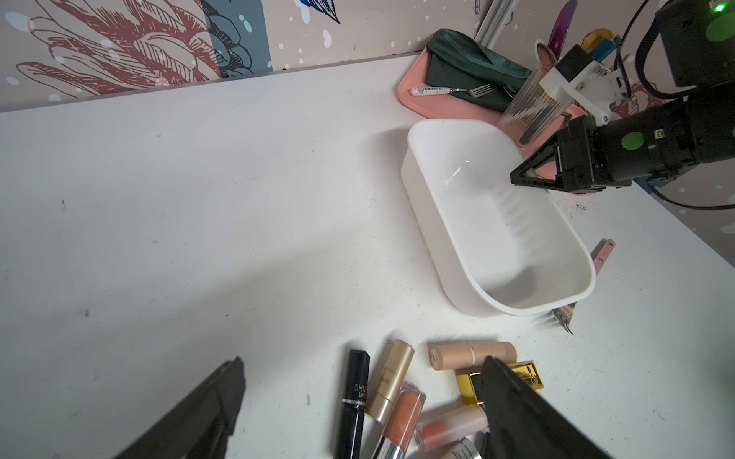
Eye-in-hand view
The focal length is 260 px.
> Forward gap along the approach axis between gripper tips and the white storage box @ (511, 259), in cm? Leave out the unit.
22.1
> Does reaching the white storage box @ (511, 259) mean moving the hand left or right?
right
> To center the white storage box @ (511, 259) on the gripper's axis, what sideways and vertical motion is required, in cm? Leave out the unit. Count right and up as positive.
(19.6, -10.3)
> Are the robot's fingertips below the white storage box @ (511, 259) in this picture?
yes
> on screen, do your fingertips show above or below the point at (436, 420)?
above
